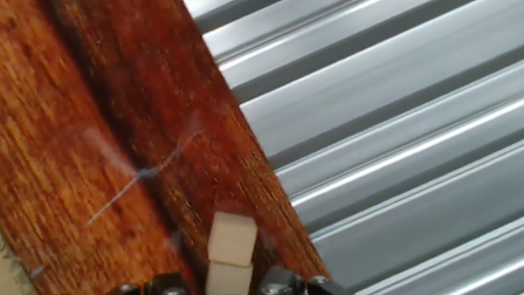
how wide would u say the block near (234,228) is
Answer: Looks like 2.1 cm.
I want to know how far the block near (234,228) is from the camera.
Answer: Looks like 25.1 cm.
